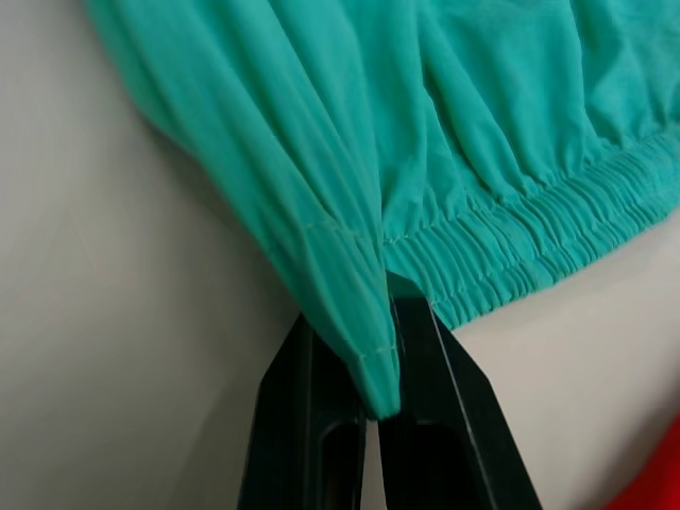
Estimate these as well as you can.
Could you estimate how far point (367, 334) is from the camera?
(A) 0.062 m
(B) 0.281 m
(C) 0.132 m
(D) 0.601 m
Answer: (A) 0.062 m
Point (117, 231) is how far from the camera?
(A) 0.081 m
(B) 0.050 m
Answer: (A) 0.081 m
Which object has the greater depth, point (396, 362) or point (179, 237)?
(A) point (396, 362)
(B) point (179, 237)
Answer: (B) point (179, 237)
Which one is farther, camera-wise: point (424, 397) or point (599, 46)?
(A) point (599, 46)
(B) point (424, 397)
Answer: (A) point (599, 46)
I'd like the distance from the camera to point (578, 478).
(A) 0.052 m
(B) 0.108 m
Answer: (B) 0.108 m
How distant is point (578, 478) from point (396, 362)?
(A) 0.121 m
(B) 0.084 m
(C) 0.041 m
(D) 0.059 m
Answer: (B) 0.084 m
